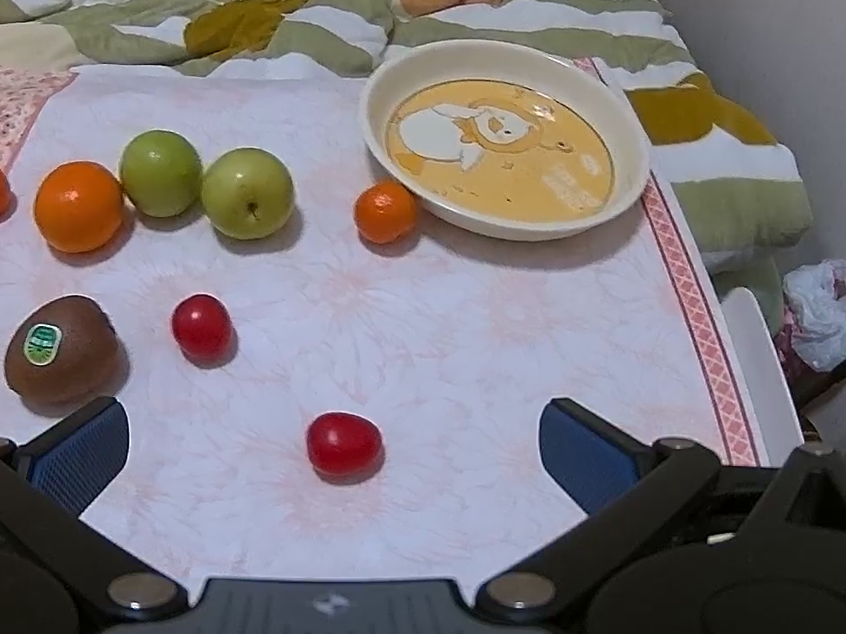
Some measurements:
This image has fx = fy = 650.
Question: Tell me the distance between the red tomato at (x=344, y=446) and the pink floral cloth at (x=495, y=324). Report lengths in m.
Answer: Roughly 0.120 metres in a straight line.

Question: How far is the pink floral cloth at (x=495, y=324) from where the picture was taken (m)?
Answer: Somewhere near 0.351 metres.

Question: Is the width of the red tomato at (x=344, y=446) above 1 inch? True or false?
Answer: true

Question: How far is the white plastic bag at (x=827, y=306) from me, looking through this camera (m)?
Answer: I'd estimate 0.668 metres.

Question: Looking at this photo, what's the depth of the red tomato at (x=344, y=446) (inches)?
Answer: Roughly 11.1 inches.

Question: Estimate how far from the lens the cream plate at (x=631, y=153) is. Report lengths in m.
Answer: The depth is 0.412 metres.

